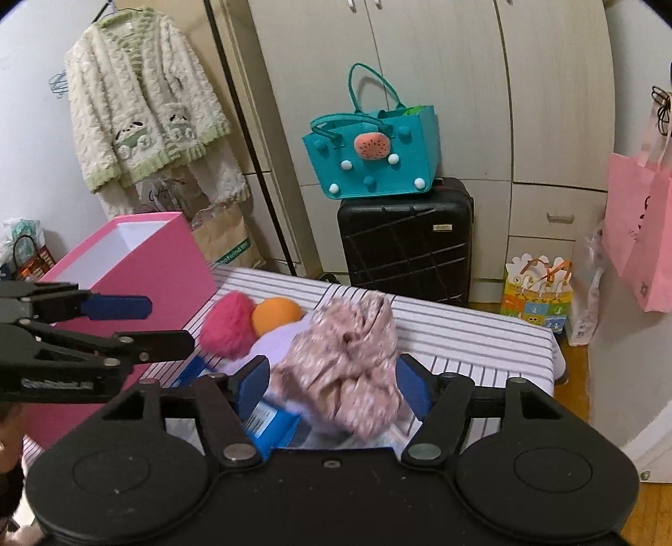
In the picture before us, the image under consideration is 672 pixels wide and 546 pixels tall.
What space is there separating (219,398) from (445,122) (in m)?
0.903

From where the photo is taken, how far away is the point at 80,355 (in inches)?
3.86

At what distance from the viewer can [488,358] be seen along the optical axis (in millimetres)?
223

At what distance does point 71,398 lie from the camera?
9.0 centimetres

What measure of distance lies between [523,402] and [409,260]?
765mm

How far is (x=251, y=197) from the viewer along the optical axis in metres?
1.302

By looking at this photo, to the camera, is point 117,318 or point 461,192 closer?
point 117,318

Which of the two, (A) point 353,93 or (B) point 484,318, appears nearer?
(B) point 484,318

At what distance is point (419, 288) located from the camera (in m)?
0.863

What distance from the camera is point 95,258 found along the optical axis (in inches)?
14.81

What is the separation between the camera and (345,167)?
2.435 feet

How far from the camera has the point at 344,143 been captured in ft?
2.310

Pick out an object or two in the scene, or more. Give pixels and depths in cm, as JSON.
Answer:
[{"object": "blue-and-white packet", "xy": [269, 420], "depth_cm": 19.9}, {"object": "crumpled pink floral cloth", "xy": [349, 370], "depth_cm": 17.6}, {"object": "striped tablecloth", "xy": [462, 332], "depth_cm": 24.9}]

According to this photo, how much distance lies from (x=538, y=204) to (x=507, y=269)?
24.7 cm

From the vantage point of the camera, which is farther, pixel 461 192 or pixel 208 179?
pixel 208 179

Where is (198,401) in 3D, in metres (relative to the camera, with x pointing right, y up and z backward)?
(-0.037, -0.031, -0.078)

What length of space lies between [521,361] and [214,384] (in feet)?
0.737

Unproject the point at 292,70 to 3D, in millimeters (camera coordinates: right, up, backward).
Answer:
(-116, 670, -768)
